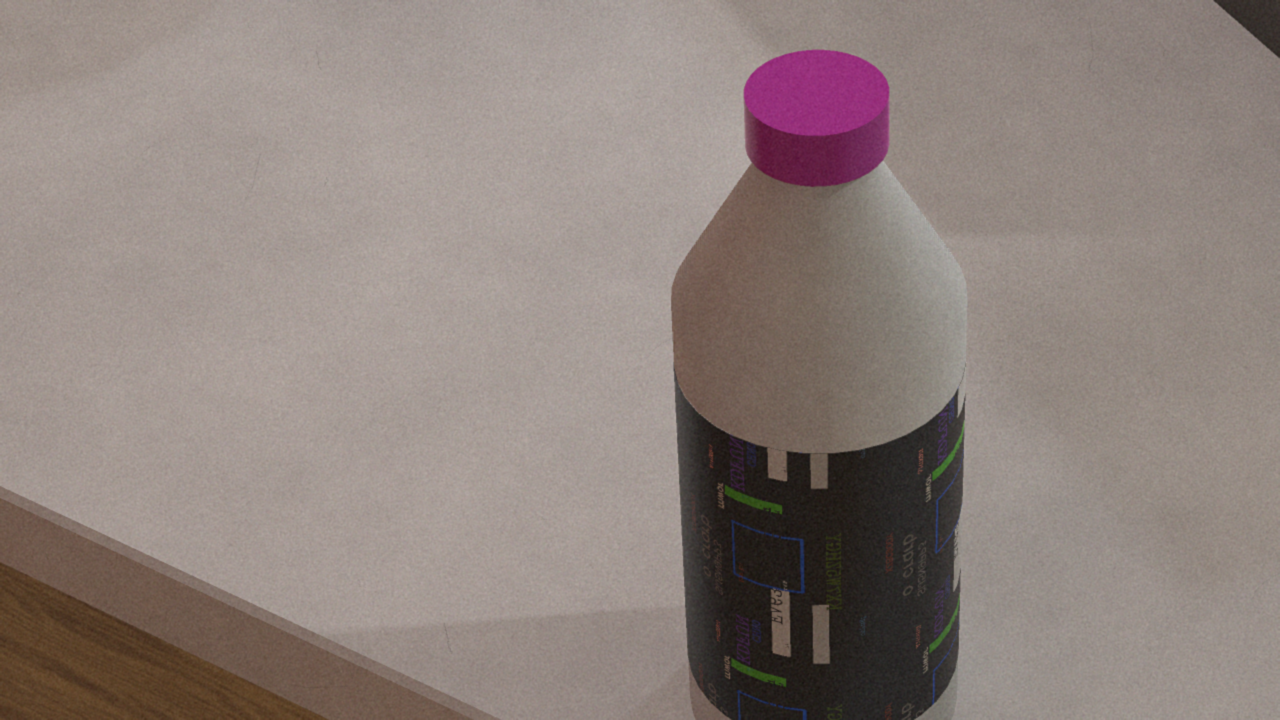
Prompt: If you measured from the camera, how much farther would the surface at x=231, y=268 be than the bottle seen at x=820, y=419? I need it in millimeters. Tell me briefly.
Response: Around 231 mm deeper.

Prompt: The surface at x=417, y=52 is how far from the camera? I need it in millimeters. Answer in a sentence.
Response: That's 1009 mm.

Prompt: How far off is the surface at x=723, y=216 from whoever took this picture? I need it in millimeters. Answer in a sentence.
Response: I'd estimate 707 mm.

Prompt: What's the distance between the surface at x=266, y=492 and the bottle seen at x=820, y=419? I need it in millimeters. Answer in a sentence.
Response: They're about 210 mm apart.

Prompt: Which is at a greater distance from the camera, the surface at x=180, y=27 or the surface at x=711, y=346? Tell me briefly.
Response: Farther: the surface at x=180, y=27

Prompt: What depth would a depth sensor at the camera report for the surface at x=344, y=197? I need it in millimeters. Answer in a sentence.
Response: It's about 956 mm away.

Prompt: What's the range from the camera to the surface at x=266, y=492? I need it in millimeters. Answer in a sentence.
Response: I'd estimate 863 mm.

